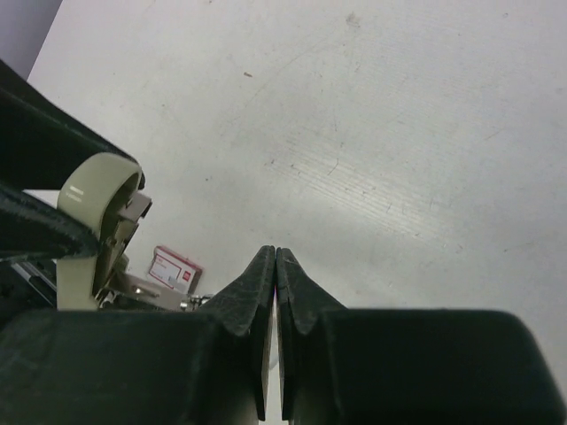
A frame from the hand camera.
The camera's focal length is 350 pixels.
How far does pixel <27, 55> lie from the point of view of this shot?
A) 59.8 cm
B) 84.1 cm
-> A
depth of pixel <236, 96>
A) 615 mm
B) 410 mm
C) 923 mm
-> B
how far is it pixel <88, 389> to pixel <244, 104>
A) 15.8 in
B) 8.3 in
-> A
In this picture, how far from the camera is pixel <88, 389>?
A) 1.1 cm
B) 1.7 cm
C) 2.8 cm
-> C
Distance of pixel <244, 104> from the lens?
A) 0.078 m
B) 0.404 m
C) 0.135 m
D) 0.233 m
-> B
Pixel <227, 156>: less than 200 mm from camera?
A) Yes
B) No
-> B
